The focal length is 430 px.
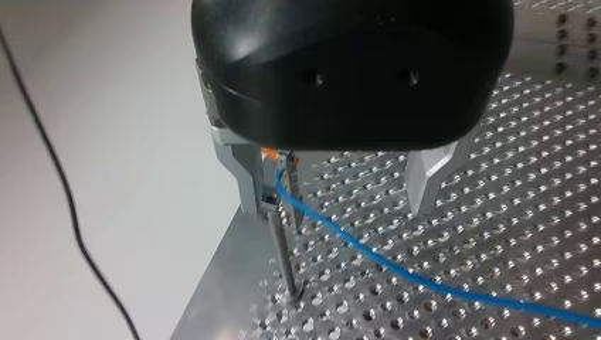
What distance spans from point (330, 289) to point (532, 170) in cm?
20.7

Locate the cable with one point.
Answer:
(373, 254)

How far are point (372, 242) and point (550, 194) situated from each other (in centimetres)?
15.7

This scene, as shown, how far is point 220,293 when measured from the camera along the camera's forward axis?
0.331m

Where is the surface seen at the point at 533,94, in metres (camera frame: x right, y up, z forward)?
(0.228, 0.089, 0.432)

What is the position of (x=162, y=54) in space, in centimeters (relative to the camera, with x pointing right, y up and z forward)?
(-18.2, 16.4, 55.0)

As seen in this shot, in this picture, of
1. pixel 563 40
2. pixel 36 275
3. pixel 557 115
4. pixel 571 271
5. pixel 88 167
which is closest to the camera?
pixel 571 271

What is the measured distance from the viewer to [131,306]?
354 millimetres

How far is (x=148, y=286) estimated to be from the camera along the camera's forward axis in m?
0.364

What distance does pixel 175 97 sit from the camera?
49.3cm

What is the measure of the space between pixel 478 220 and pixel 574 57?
0.245 metres

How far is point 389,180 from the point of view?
38.1cm

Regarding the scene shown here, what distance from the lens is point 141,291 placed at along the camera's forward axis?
362 mm

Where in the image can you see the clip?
[274,162]

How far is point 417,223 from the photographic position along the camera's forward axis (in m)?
0.353

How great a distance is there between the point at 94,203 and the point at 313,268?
0.233m

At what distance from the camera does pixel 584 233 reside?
338mm

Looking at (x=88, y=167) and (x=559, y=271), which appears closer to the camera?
(x=559, y=271)

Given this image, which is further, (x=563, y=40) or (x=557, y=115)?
(x=563, y=40)
